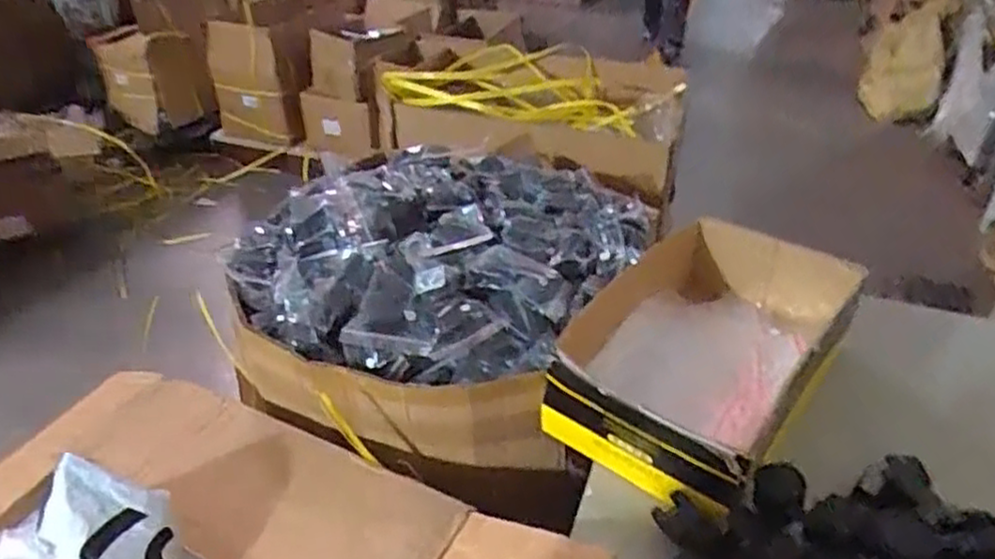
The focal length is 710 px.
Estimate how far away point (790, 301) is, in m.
0.725
